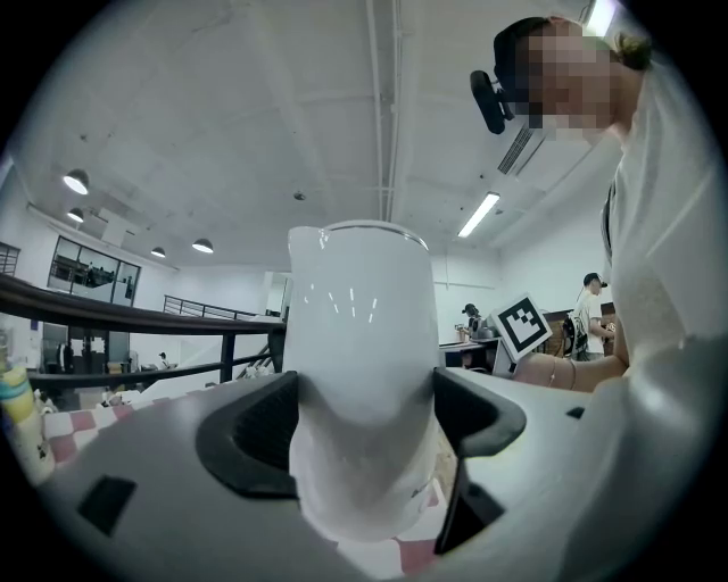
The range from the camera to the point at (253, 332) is 0.89 metres.
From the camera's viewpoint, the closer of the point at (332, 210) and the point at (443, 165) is the point at (443, 165).
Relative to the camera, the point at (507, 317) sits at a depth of 0.18 metres.
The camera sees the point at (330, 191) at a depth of 3.02 metres.
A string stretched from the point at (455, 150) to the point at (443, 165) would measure 0.32 metres.
